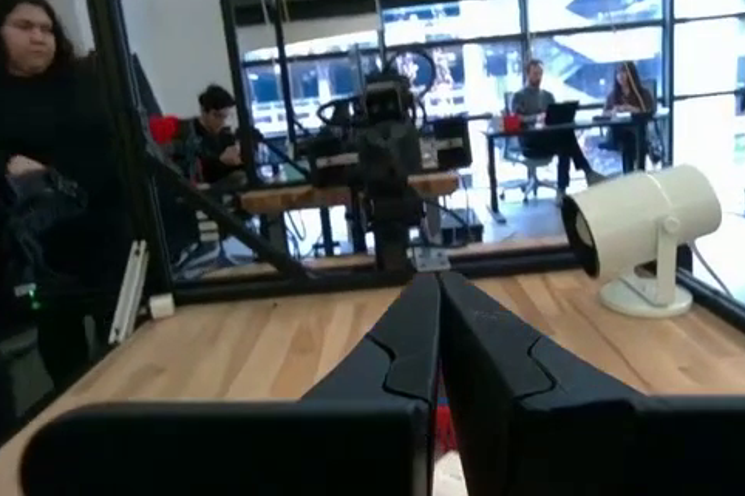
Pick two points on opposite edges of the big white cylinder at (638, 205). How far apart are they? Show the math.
True size ≈ 9.3 cm
Endpoints: (626, 174), (656, 250)
Size in the image = √((656 − 626)² + (250 − 174)²) = 82 px
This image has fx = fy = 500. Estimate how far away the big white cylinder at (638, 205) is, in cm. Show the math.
Distance = focal length × true size / size in the image = 500 × 9.3 / 82 = 56.7 cm
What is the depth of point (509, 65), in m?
4.041
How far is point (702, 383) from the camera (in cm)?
44.3
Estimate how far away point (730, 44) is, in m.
3.931
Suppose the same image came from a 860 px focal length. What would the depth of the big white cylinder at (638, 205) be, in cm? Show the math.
Distance = focal length × true size / size in the image = 860 × 9.3 / 82 = 97.5 cm
